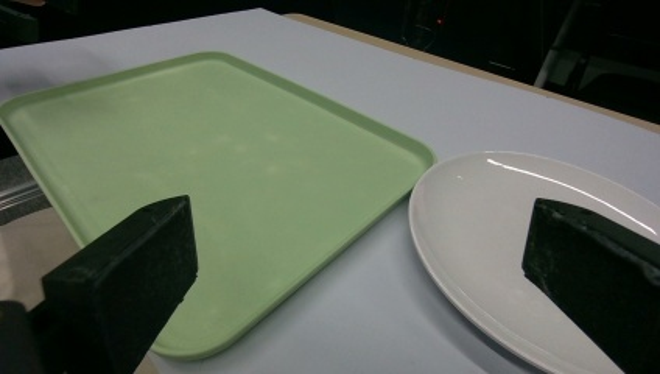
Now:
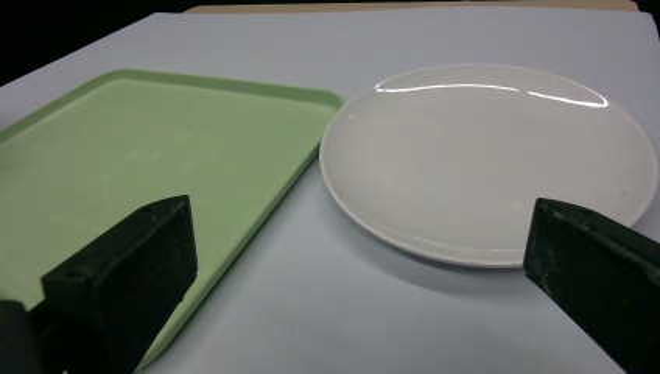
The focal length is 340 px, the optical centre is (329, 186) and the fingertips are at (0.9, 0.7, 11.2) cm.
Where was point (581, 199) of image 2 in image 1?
out of view
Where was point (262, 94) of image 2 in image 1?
[355, 122]
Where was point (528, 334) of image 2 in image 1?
out of view
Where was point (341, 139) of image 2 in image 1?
[432, 195]
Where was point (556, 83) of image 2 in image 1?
[647, 209]
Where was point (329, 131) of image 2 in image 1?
[422, 182]
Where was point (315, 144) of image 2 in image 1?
[406, 190]
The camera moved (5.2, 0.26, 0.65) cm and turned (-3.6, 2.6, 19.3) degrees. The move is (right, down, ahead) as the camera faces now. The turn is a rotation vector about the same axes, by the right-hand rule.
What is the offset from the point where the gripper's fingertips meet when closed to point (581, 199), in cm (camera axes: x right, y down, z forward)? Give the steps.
Match in image 1: out of view, so can't triangulate
Depth ≈ 19.7 cm
Right of the camera ≈ 14.8 cm
Down from the camera ≈ 0.7 cm
Offset = (right, down, depth) - fingertips = (14.8, 0.7, 19.7) - (0.9, 0.7, 11.2) = (13.9, 0.0, 8.5) cm
Would closing now pinch that exact spot? no
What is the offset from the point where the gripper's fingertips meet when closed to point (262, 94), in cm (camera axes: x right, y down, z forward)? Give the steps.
Match in image 1: (355, 122)
Lens distortion: small
Without the rotation = (355, 122) rotated by (3.6, -2.6, -19.3) degrees = (314, 98)
Disparity in x = 314 - 262 = 52 px
Pixels from centre = 314 - 329 = -15 px
Depth = (focal length × move right - pixels from centre × move ahead) / disparity = (340 × 5.2 - (-15) × 0.65) / 52 = (1768 - (-9.75)) / 52 = 1777.75 / 52 = 34.2 cm
Right of the camera = (x - centre x) × depth / focal length = (262 - 329) × 34.2 / 340 = -6.7 cm
Down from the camera = (y - centre y) × depth / focal length = (94 - 186) × 34.2 / 340 = -9.3 cm
Offset = (right, down, depth) - fingertips = (-6.7, -9.3, 34.2) - (0.9, 0.7, 11.2) = (-7.6, -10.0, 23.0) cm
Would closing now pinch that exact spot? no
